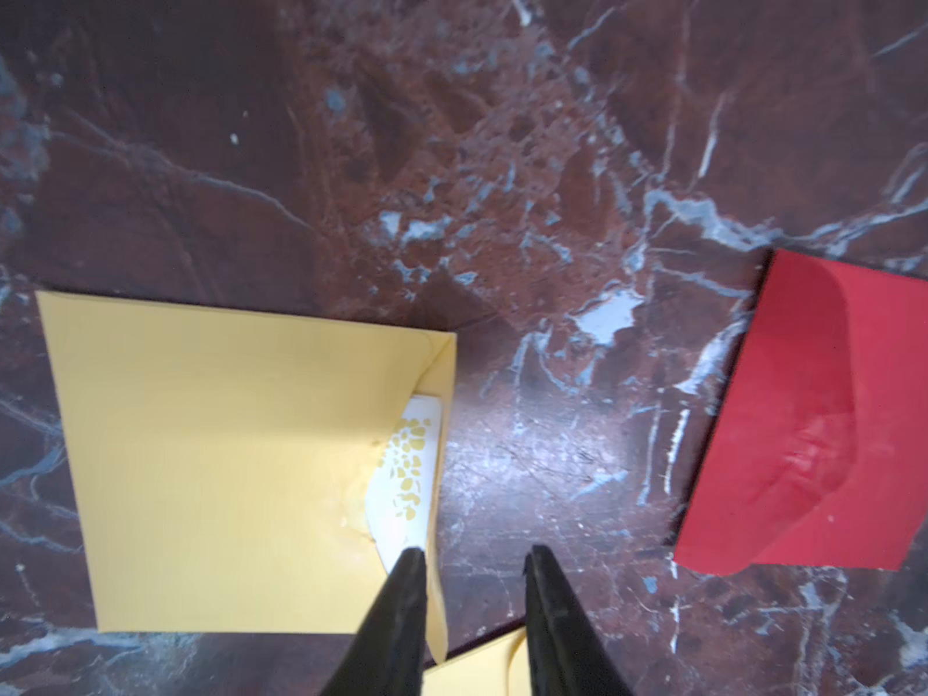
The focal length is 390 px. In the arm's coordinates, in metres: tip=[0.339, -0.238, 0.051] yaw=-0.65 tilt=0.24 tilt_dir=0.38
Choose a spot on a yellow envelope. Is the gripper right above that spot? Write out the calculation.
Yellow envelope: at (229, 416)
Spot straight below the gripper: (461, 472)
Gap right in the image ≈ -0.070 m
Gap up in the image ≈ 0.023 m
Image right, in the arm's axes = (cos(yaw), sin(yaw)) = (cos(-0.65), sin(-0.65)) = (0.796, -0.605)
Image up, in the arm's axes = (-sin(yaw), cos(yaw)) = (0.605, 0.796)
Move = gap right · image right + gap up · image up = -0.070 · (0.796, -0.605) + 0.023 · (0.605, 0.796) = (-0.042, 0.061) m
New position = tip + move = (0.339, -0.238) + (-0.042, 0.061) = (0.297, -0.177) m
Distance to move = √((-0.042)² + 0.061²) = 0.074 m
Lined up (within 0.02 m)? 0.074 ≥ 0.02, so no
